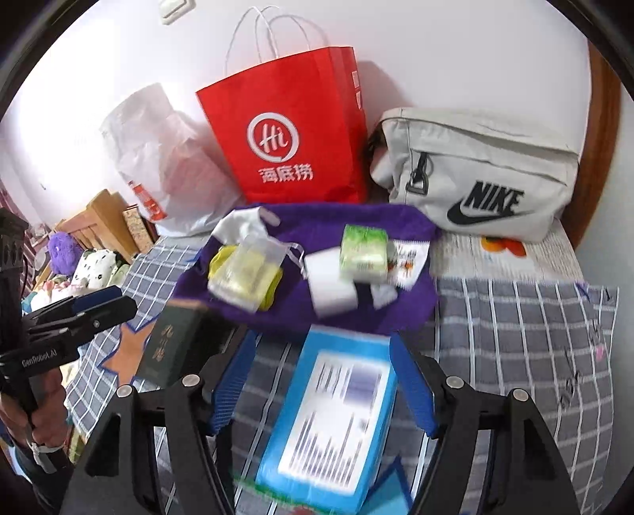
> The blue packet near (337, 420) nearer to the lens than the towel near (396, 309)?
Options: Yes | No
Yes
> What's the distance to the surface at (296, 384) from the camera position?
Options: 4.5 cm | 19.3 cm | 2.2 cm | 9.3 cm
19.3 cm
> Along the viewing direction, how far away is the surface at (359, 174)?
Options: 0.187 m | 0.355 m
0.355 m
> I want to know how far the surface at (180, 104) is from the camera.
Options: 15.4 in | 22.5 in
15.4 in
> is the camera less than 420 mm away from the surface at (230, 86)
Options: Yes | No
Yes
